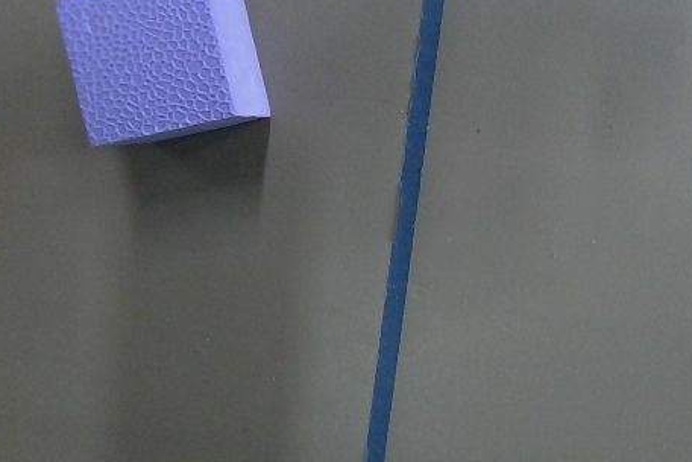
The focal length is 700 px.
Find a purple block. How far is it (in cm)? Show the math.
Location: (158, 60)
Endpoints: (72, 76), (252, 37)
Size in pixels = √((252 − 72)² + (76 − 37)²) = 184 px
Actual size ≈ 7.8 cm
Depth = focal length × actual size / size in pixels = 700 × 7.8 / 184 = 29.7 cm
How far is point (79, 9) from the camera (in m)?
0.276
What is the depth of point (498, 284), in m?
0.350
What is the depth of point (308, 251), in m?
0.346
